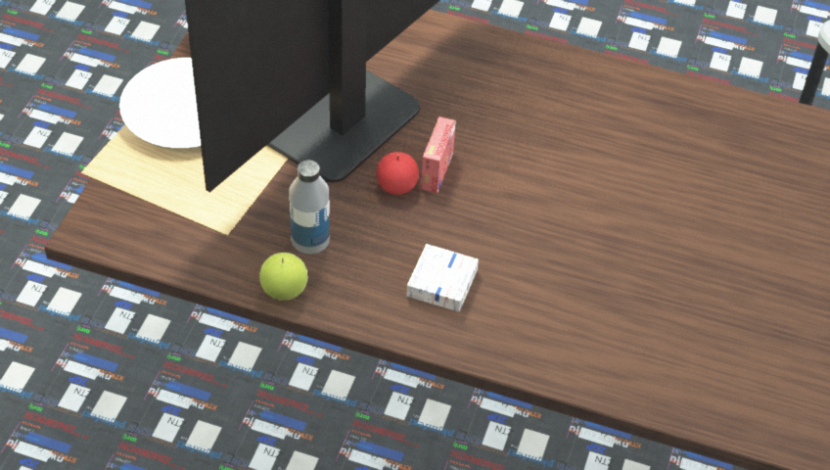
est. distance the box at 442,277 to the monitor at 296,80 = 35cm
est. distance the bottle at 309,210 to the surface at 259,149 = 14cm
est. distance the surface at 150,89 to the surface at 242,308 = 44cm
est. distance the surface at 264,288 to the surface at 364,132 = 34cm
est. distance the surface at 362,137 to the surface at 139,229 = 36cm
